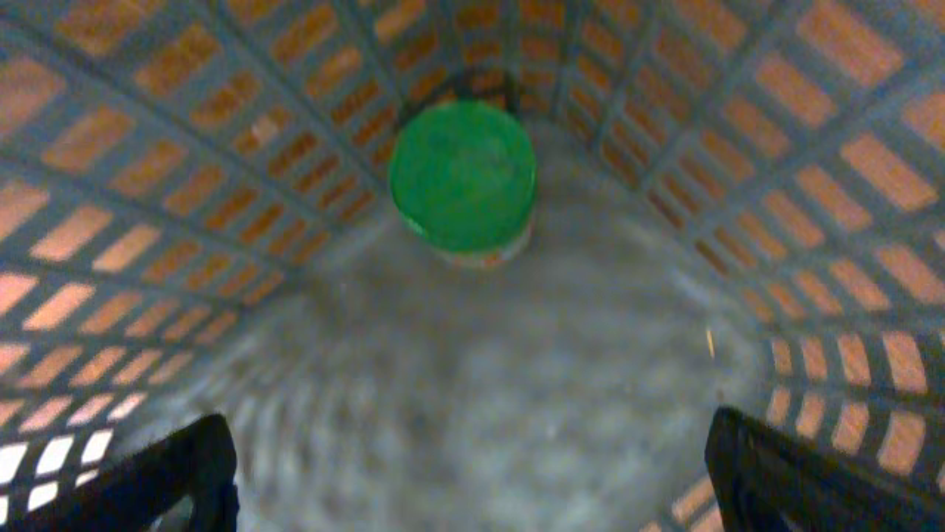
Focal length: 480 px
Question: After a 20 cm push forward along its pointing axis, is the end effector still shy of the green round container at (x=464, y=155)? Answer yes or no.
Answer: No.

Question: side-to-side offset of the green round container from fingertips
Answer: Left by 0.4 cm.

